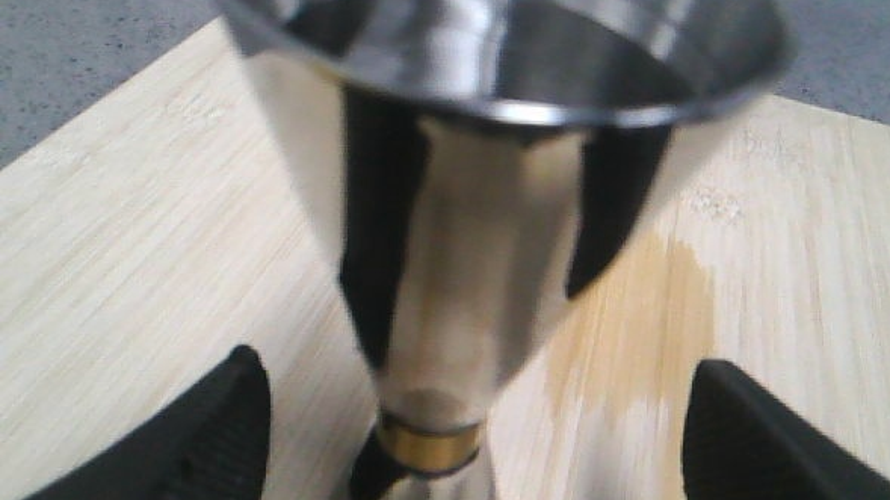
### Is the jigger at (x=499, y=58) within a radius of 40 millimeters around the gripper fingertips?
no

